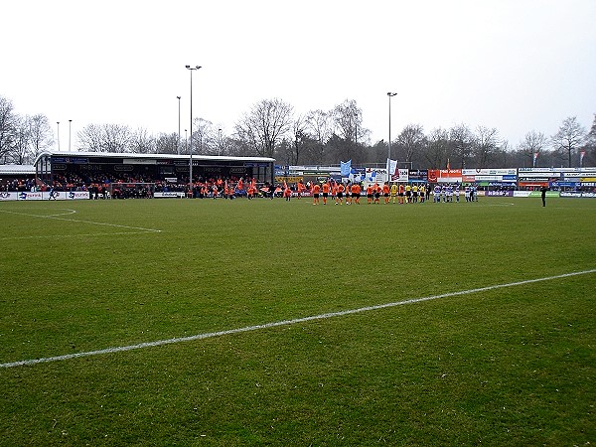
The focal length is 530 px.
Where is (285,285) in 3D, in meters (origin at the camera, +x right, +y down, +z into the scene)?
(-0.20, 0.99, 8.44)

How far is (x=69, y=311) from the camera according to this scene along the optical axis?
675 cm

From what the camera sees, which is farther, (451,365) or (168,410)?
(451,365)

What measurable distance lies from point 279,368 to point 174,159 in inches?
2307

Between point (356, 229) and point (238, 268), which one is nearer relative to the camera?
point (238, 268)

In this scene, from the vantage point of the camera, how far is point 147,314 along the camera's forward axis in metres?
6.63

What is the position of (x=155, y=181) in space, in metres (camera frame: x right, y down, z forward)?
(-16.42, -4.86, 60.75)

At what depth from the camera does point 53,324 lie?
243 inches

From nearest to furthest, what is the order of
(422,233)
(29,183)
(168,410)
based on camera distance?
(168,410) < (422,233) < (29,183)

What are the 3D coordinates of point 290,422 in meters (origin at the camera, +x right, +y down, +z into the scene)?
(-0.05, 1.46, 3.86)

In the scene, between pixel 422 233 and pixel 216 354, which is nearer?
pixel 216 354

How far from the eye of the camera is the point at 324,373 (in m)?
4.77

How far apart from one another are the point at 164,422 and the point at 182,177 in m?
61.5

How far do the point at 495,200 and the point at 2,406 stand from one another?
52.7 m

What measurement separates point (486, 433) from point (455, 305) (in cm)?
357

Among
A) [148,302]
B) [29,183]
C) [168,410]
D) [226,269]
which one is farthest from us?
[29,183]

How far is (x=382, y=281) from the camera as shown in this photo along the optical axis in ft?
28.9

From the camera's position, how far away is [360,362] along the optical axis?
200 inches

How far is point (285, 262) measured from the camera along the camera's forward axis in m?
10.8

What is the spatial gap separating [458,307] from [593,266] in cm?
496

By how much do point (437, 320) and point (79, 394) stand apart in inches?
162

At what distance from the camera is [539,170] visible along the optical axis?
238ft

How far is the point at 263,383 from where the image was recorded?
454 cm
